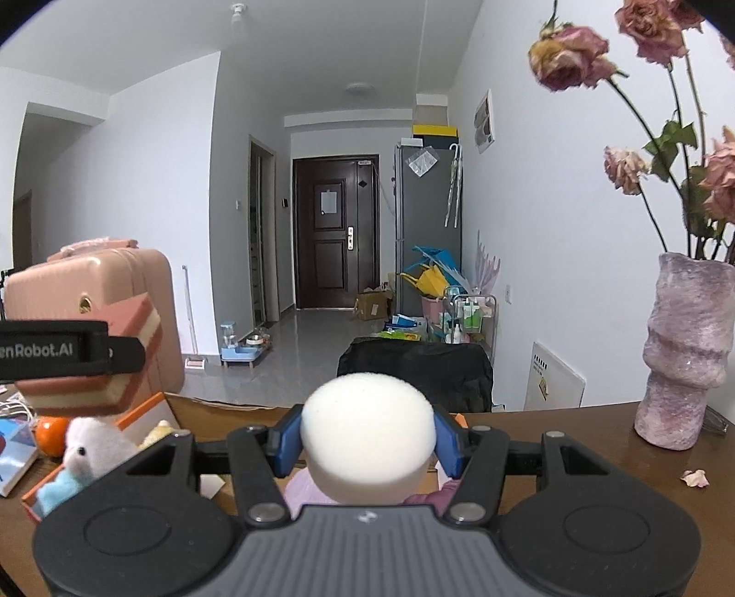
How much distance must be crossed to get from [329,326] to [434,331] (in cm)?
174.8

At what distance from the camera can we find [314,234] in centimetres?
451.1

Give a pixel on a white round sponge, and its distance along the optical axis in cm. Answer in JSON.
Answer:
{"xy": [368, 436], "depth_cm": 11.0}

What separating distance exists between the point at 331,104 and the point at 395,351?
3781mm

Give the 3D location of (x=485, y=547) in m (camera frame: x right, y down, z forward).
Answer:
(0.019, 0.035, 0.046)

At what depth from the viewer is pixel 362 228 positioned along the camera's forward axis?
4.470 m

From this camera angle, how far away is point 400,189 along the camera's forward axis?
2.667 m

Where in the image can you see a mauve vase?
(685, 349)

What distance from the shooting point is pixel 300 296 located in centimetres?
473.4

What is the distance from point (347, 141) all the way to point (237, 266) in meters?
2.451

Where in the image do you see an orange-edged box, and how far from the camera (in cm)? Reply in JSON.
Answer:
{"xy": [143, 411], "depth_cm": 30.0}

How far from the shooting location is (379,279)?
4.650 metres

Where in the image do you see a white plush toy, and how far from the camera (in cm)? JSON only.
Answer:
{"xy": [92, 448], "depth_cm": 18.9}

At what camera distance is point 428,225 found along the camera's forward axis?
2735 millimetres

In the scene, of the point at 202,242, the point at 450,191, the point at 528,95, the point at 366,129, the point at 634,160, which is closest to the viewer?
the point at 634,160

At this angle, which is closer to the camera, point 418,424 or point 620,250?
point 418,424

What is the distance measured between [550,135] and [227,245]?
8.517 feet

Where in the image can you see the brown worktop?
(578,433)

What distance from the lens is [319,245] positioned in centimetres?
454.3

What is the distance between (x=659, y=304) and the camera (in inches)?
12.20

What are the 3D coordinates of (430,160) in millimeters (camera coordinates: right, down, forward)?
(514, -1434, 2571)

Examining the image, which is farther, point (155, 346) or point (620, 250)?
point (620, 250)
